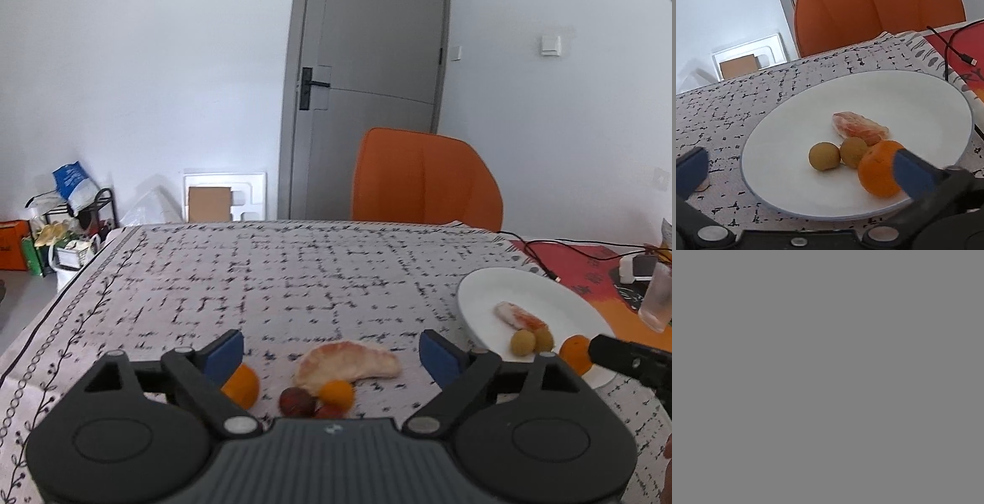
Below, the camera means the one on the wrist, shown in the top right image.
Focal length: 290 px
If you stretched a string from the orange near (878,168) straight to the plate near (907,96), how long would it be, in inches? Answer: Roughly 4.7 in in a straight line.
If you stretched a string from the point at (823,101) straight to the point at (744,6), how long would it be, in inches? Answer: Roughly 59.1 in in a straight line.
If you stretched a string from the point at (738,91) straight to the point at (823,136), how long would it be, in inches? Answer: Roughly 9.4 in in a straight line.
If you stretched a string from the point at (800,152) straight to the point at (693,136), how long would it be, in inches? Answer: Roughly 7.3 in in a straight line.
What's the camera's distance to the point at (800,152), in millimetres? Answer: Its depth is about 286 mm.
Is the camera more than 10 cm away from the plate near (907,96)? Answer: yes
